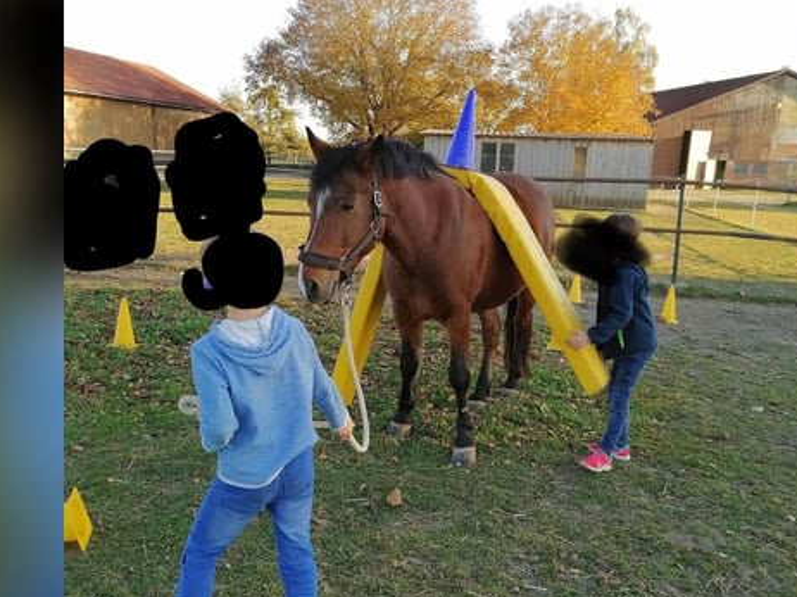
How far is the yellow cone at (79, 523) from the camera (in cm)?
336.7
